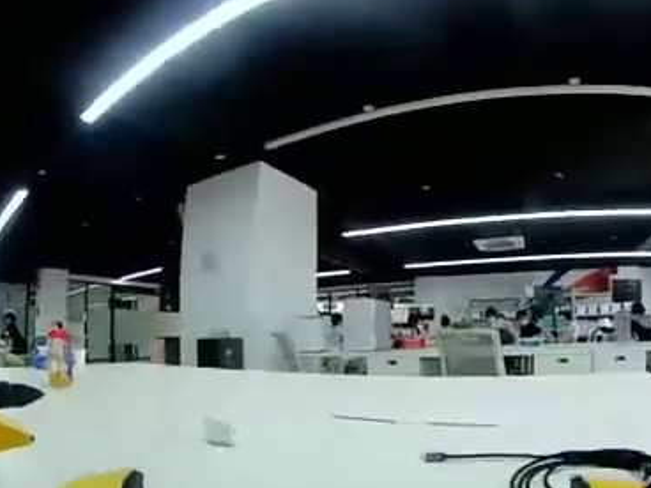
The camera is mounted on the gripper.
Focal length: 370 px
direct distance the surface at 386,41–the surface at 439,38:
37cm
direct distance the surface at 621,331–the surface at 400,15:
327cm
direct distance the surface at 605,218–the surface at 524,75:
345cm
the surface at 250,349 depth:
330cm
